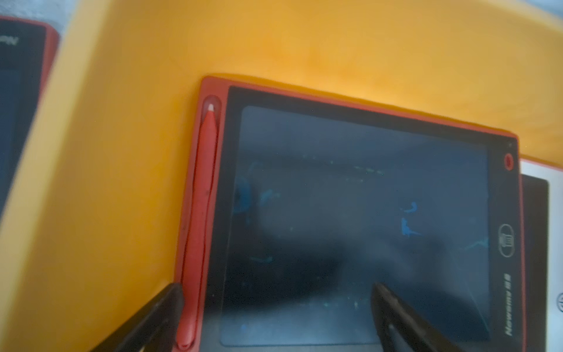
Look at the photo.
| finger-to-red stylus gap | 8.4 cm. |
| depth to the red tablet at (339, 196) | 12.2 cm. |
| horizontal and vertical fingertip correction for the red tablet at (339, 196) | Right 3.8 cm, up 2.4 cm. |
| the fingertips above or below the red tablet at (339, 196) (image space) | Below. |
